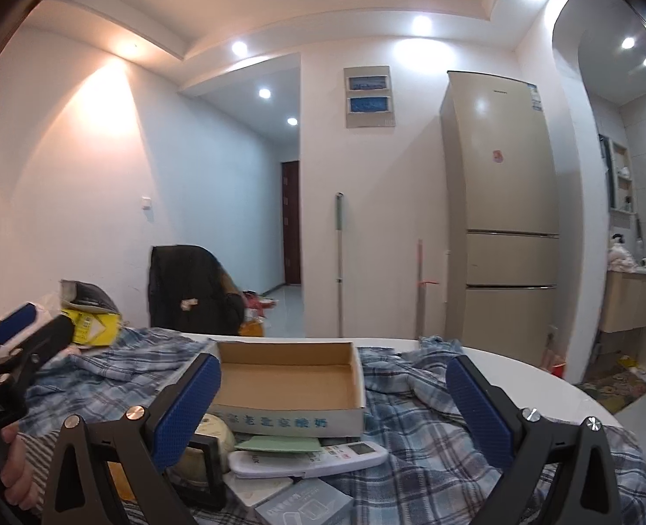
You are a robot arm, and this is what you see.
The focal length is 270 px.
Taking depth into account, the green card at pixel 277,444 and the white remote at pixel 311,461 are 3.3 cm apart.
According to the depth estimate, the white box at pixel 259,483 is 16.1 cm from the camera.
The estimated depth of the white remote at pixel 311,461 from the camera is 18.3 cm.
